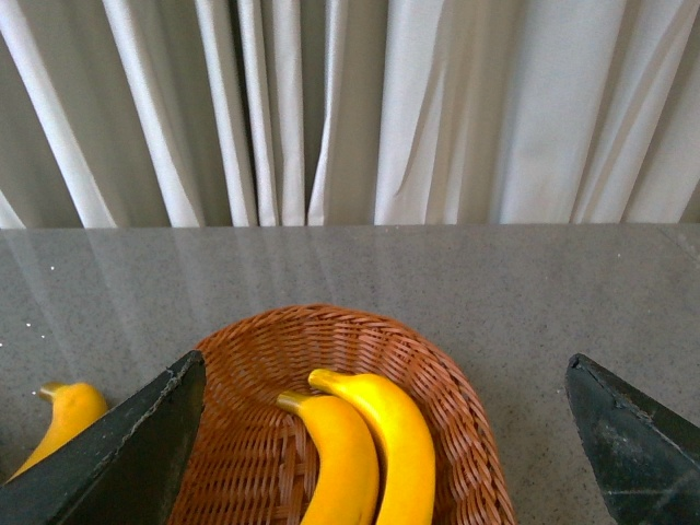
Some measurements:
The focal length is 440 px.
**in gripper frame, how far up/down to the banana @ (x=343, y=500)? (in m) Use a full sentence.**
In the end effector's frame, the vertical correction needed to align with the banana @ (x=343, y=500) is 0.166 m down.

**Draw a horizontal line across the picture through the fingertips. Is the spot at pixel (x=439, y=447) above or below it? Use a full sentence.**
The spot at pixel (x=439, y=447) appears below the fingertips in the picture.

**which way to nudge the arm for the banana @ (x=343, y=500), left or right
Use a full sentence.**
To center on the banana @ (x=343, y=500), the arm must translate left.

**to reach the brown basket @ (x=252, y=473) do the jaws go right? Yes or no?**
No

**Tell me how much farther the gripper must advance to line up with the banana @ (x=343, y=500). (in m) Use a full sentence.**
The axial distance from the jaws to the banana @ (x=343, y=500) is 0.070 m.

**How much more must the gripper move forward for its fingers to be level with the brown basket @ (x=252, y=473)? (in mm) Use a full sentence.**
To be level with the brown basket @ (x=252, y=473), the gripper must still advance 114 mm.

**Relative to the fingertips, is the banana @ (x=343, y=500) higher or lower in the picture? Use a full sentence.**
The banana @ (x=343, y=500) is lower in the picture.

